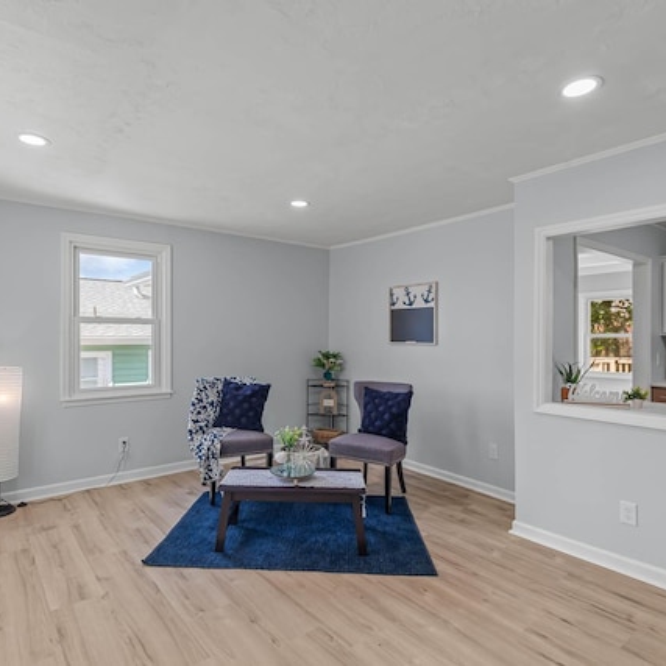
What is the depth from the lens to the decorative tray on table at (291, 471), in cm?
311.1
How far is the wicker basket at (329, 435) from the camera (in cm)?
531.6
